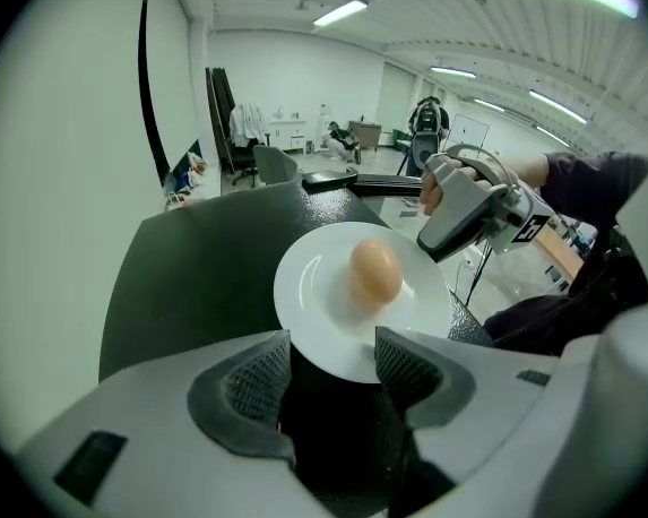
> Figure out whether the surface at [293, 137] or the surface at [463, 313] is nearer the camera.
Checking the surface at [463, 313] against the surface at [293, 137], the one with less depth is the surface at [463, 313].
> Figure out whether the surface at [200, 183] or the surface at [284, 115] is nearer the camera.
Checking the surface at [284, 115] against the surface at [200, 183], the one with less depth is the surface at [200, 183].
> Figure out whether the surface at [399, 317] or the surface at [221, 127] is nearer the camera.
Checking the surface at [221, 127] against the surface at [399, 317], the one with less depth is the surface at [399, 317].
> what depth is the surface at [240, 135] at
The z-distance from the camera to the surface at [240, 135] is 212 centimeters.
> Say how far the surface at [221, 127] is from the surface at [293, 137].
A straight line from the surface at [221, 127] to the surface at [293, 137] would be 159 centimeters long.
